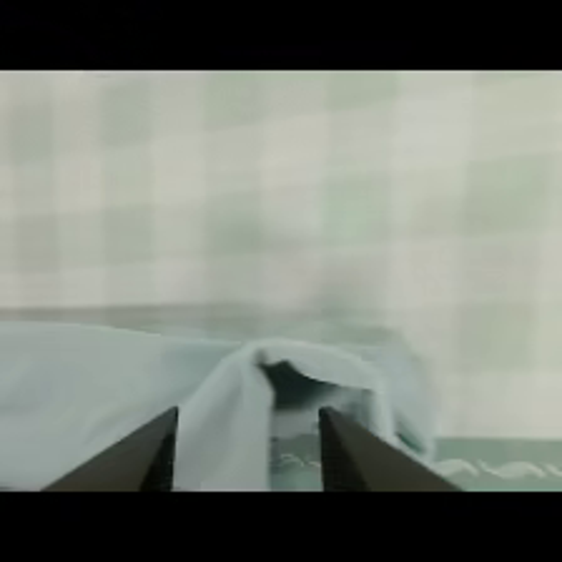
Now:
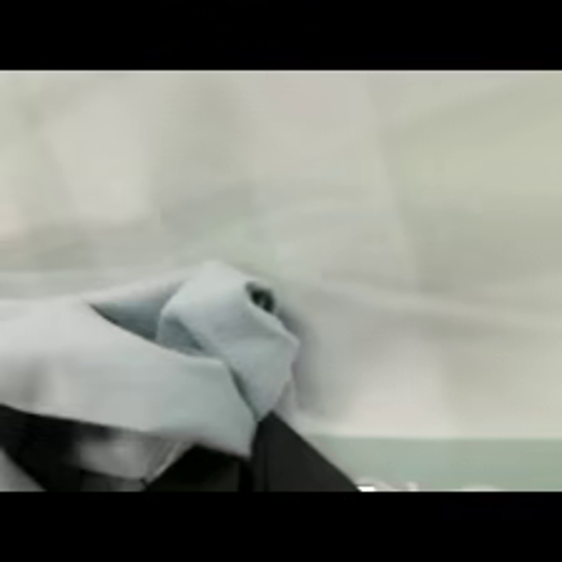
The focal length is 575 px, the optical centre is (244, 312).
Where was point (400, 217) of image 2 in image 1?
[467, 322]
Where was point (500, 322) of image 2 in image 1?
[505, 378]
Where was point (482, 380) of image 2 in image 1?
[491, 405]
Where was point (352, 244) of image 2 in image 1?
[438, 331]
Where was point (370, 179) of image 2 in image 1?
[456, 302]
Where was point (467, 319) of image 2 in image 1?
[490, 375]
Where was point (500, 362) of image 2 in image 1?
[501, 397]
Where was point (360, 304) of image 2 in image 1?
[434, 361]
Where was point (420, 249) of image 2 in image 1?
[473, 339]
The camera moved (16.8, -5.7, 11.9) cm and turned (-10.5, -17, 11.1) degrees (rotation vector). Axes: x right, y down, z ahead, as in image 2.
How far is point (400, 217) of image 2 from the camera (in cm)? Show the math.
Same point in image 1: (467, 322)
Lens distortion: small
Corrected for the turn = (467, 322) rotated by (10.5, 17, -11.1) degrees = (690, 136)
Shift in x = 690 − 400 = 290 px
Pixels from centre = 690 − 244 = 446 px
Depth = (focal length × move right − pixels from centre × move ahead) / shift = (575 × 16.8 − 446 × 11.9) / 290 = (9660 − 5307.4) / 290 = 4352.6 / 290 = 15.0 cm
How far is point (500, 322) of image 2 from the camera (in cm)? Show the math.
Same point in image 1: (505, 378)
Lens distortion: small
Corrected for the turn = (505, 378) rotated by (10.5, 17, -11.1) degrees = (751, 193)
Shift in x = 751 − 500 = 251 px
Pixels from centre = 751 − 244 = 507 px
Depth = (focal length × move right − pixels from centre × move ahead) / shift = (575 × 16.8 − 507 × 11.9) / 251 = (9660 − 6033.3) / 251 = 3626.7 / 251 = 14.4 cm
